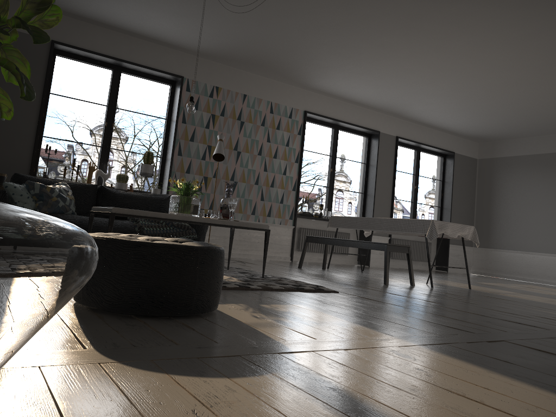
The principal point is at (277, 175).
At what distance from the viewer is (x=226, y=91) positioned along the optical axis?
7611 millimetres

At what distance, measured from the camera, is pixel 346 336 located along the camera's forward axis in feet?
7.15

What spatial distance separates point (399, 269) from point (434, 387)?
7981 mm

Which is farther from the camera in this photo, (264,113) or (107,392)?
(264,113)

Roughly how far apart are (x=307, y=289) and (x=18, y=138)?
430 cm

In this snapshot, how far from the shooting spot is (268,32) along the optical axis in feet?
20.4

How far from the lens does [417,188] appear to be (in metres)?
10.2

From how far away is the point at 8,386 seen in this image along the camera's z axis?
1.15m

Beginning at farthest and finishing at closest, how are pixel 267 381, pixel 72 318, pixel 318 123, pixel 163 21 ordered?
pixel 318 123, pixel 163 21, pixel 72 318, pixel 267 381

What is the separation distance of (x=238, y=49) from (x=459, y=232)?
3893mm

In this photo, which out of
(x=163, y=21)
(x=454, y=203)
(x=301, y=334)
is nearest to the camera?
(x=301, y=334)

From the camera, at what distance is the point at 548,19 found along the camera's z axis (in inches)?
203

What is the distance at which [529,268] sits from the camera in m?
9.74

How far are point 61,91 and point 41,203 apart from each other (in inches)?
1331

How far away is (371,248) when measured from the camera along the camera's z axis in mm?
5582

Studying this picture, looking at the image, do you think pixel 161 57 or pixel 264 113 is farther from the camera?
pixel 264 113

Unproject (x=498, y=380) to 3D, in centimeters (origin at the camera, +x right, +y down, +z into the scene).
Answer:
(77, 72, 168)

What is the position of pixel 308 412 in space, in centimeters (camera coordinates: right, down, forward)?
(7, 58, 118)

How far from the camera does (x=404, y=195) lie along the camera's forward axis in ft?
178

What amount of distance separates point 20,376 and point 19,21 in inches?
49.2

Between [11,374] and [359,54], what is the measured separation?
6.10 m

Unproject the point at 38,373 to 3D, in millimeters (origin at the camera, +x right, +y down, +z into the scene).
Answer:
(-632, 522, 1266)
